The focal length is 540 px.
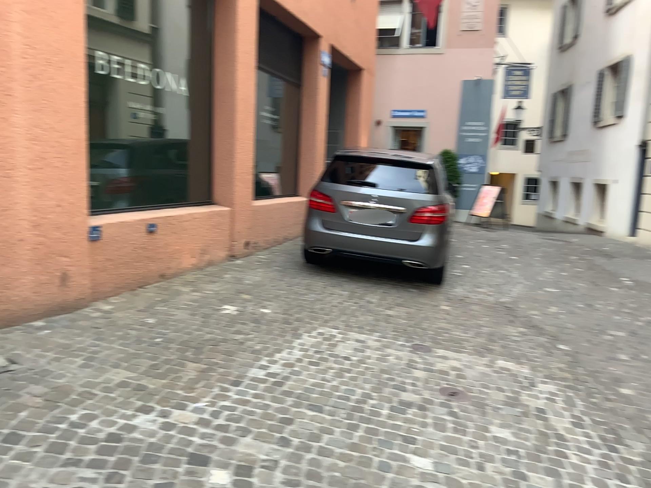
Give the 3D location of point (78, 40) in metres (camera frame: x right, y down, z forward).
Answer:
(-1.69, -1.43, 3.79)

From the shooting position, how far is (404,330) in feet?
15.2

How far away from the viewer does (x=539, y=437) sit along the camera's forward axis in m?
3.05

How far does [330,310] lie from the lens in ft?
16.2

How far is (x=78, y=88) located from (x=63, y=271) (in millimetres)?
1321

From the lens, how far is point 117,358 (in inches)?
131

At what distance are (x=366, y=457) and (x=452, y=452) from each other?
49 cm

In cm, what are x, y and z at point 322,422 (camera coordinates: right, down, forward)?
(1, 95, 288)

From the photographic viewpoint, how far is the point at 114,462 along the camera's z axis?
2.27 m

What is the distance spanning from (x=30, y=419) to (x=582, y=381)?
360 cm

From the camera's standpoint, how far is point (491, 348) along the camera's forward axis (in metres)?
4.45

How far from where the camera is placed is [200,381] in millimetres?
3184

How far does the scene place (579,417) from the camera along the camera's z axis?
3385mm

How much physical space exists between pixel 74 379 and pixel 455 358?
8.68 ft

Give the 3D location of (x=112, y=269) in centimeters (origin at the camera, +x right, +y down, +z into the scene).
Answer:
(-173, 21, 448)

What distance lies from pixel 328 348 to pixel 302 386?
0.73 metres

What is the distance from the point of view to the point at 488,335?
188 inches

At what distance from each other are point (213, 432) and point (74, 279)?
204cm
